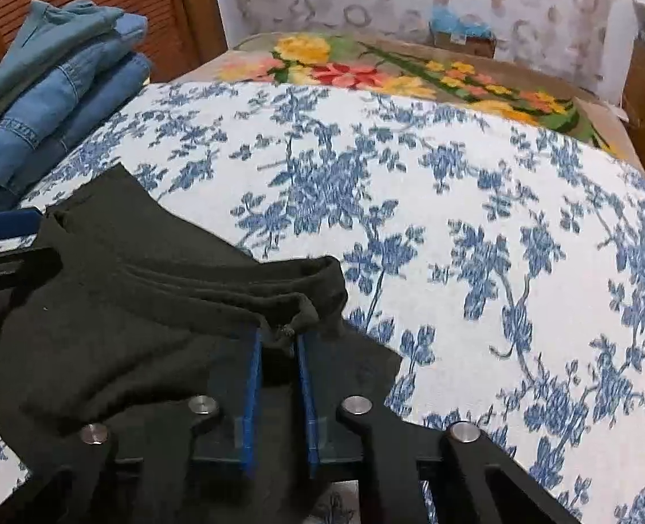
- front-most of the spot at pixel 430,401, the spot at pixel 445,192: spot at pixel 430,401
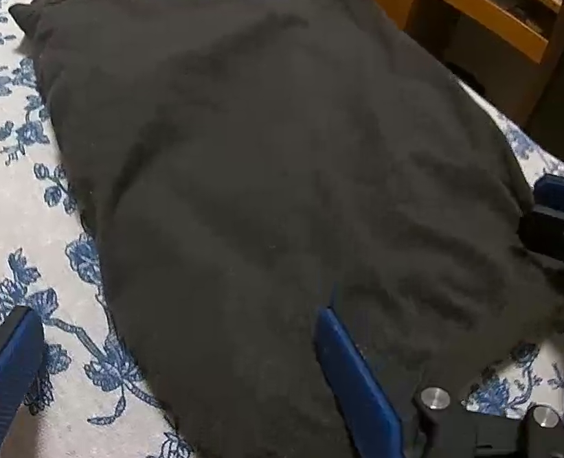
- front-most of the spot at pixel 67,415, the spot at pixel 427,374: spot at pixel 67,415
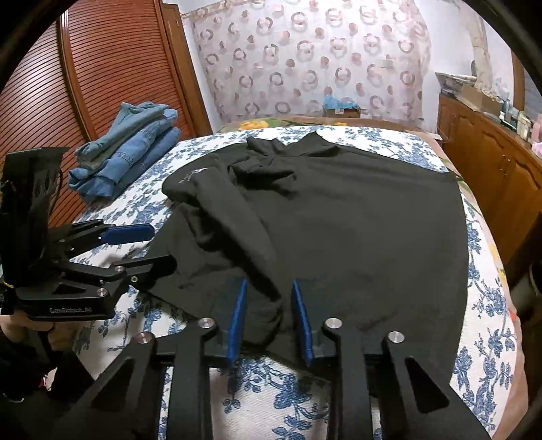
- front-most of the spot at pixel 249,242, the spot at pixel 111,144: spot at pixel 249,242
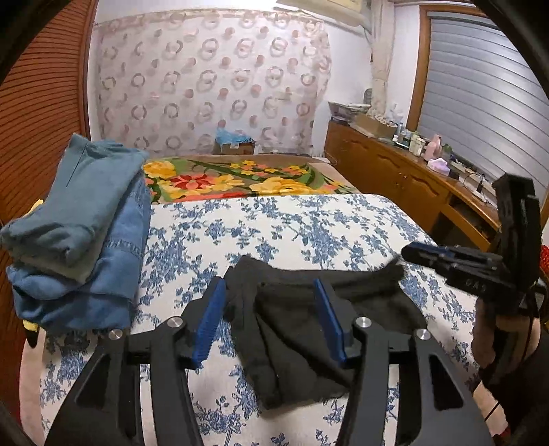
- front-most of the spot at pixel 204,127, the spot at pixel 254,160: spot at pixel 254,160
